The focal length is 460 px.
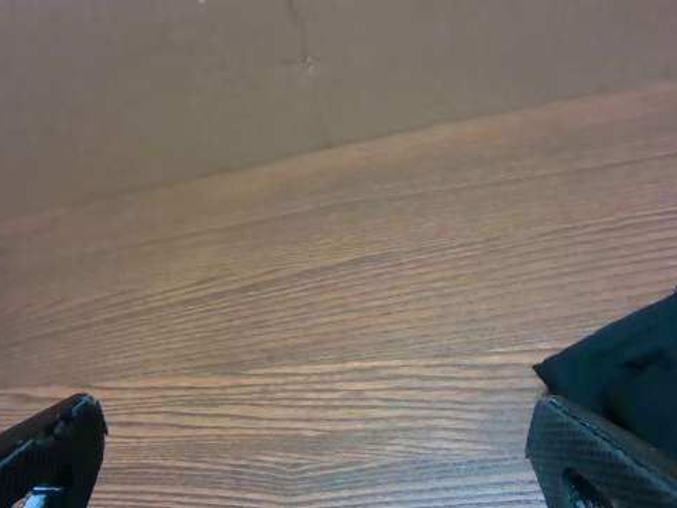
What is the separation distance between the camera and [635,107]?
0.500 meters

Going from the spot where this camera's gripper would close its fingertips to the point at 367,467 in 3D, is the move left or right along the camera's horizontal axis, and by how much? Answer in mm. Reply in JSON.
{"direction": "right", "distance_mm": 21}

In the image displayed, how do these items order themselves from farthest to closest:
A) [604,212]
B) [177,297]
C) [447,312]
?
[177,297] > [604,212] > [447,312]

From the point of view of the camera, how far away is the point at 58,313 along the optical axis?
1.541 ft

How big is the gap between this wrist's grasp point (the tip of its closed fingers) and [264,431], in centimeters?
21.9

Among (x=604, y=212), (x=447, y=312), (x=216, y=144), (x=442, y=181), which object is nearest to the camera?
(x=447, y=312)

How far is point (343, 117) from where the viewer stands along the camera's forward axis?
597 millimetres

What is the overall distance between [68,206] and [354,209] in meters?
0.512

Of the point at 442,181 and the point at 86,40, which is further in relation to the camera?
the point at 86,40

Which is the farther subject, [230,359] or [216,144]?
[216,144]

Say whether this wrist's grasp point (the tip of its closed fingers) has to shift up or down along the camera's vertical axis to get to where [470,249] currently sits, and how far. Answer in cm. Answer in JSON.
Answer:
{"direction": "up", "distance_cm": 3.9}

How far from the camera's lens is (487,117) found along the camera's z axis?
0.576 metres

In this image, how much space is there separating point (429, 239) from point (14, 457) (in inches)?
14.59

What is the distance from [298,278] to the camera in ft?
1.354

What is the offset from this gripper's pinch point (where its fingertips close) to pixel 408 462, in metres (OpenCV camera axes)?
(0.044, 0.081, 0.161)

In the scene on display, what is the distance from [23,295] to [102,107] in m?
0.273

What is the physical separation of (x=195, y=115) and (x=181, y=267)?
0.244 meters

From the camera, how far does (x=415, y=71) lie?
554 mm

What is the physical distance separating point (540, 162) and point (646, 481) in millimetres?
445

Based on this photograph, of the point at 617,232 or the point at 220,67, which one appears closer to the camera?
the point at 617,232

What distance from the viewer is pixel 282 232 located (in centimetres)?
48.5

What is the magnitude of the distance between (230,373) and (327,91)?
0.384m

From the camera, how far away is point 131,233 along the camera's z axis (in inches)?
22.72

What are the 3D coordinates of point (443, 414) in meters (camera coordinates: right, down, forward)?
(0.062, 0.095, 0.274)

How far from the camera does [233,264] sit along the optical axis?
45.9cm

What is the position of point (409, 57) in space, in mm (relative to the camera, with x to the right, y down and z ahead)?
(84, -233, 544)

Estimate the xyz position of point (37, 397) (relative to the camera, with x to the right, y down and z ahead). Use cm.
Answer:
(-25.5, 12.1, 37.2)
